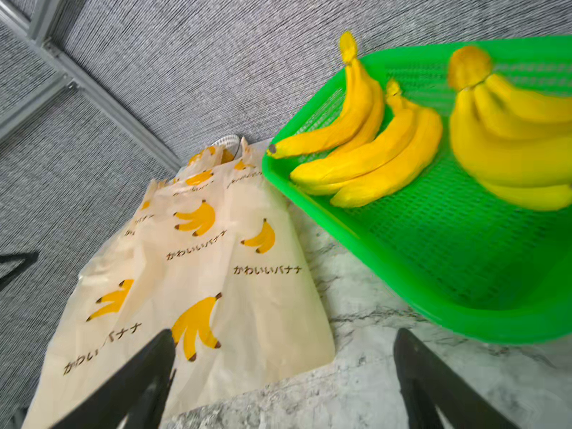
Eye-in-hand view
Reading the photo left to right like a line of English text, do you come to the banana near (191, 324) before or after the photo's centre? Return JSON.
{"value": "before"}
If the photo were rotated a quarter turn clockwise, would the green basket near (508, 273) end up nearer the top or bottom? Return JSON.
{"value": "bottom"}
